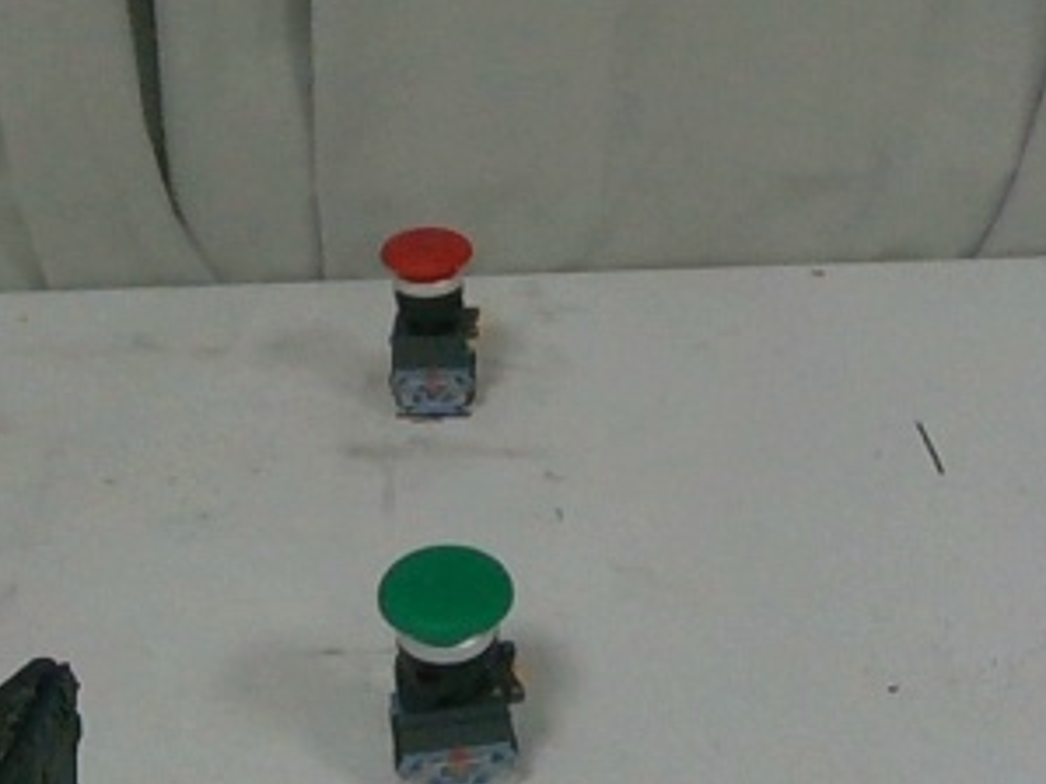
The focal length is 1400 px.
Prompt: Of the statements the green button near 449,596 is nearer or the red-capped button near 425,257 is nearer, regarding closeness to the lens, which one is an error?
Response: the red-capped button is nearer

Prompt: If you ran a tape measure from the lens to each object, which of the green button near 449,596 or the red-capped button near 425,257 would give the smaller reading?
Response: the green button

